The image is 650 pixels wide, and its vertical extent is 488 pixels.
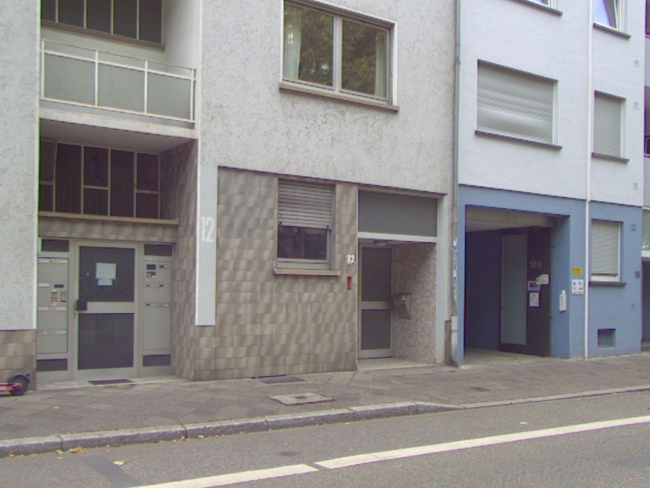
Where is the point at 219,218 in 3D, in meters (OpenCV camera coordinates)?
(-1.62, -0.38, 9.77)

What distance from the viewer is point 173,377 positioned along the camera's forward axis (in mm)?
9144

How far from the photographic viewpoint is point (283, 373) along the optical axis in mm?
9899

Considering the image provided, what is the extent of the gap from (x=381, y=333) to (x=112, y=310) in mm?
5522

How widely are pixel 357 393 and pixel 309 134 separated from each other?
426 centimetres

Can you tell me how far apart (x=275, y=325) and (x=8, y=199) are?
440 centimetres

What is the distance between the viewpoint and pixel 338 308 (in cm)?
1108

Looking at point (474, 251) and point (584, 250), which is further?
point (474, 251)

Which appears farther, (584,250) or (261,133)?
(584,250)

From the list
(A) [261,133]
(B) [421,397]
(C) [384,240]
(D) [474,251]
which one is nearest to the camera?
(B) [421,397]

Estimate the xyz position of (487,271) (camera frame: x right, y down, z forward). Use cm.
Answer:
(392, 67, 1647)

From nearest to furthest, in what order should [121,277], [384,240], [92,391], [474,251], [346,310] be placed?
[92,391], [121,277], [346,310], [384,240], [474,251]

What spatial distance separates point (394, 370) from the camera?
436 inches

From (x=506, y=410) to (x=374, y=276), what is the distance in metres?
5.43

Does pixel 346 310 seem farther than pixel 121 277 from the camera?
Yes

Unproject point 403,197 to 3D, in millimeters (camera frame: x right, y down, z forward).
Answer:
(1430, -829, 12460)

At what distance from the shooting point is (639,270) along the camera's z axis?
18.7 m

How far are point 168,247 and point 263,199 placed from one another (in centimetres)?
167

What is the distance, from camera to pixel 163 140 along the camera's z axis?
1001 cm

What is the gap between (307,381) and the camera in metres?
9.35

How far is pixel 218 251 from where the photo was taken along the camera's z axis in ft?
32.0

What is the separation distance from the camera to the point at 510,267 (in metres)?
15.8

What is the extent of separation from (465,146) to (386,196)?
7.15 ft
